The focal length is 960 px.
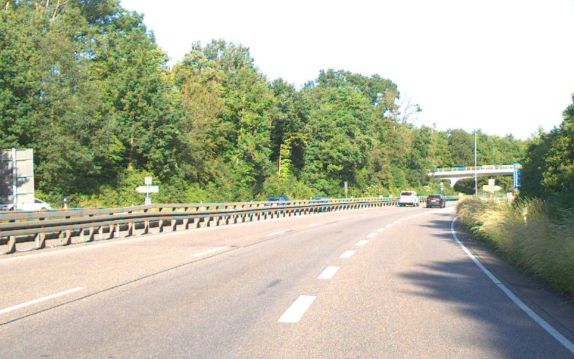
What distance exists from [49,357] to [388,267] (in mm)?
12134

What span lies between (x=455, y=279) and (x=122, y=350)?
9.41m

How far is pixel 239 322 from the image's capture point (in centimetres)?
1180

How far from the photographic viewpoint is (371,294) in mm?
15061

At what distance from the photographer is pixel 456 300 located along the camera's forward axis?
1418 centimetres

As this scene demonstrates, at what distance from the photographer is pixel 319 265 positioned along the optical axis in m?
21.4

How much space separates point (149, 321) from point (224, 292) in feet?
11.8

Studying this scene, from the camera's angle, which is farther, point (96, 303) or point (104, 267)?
point (104, 267)

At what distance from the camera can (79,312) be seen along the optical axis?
1287 cm

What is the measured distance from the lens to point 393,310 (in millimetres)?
12990

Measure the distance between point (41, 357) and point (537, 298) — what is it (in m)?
8.12

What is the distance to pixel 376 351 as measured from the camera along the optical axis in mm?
9546

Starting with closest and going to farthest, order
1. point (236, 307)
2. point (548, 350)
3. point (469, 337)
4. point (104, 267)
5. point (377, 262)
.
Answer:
point (548, 350)
point (469, 337)
point (236, 307)
point (104, 267)
point (377, 262)

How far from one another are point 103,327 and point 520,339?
15.8 ft

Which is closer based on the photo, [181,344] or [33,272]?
[181,344]

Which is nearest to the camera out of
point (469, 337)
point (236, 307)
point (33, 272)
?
point (469, 337)

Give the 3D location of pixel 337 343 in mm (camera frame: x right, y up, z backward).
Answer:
(529, -1649, -10117)

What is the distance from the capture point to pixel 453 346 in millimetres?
9822

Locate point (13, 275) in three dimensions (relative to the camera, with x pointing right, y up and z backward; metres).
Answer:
(-4.89, -1.66, -18.01)

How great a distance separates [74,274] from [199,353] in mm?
9214

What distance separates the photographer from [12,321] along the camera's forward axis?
39.2 feet

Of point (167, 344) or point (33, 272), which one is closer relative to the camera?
point (167, 344)

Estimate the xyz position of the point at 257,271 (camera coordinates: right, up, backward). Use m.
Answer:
(-0.58, -1.74, -19.38)
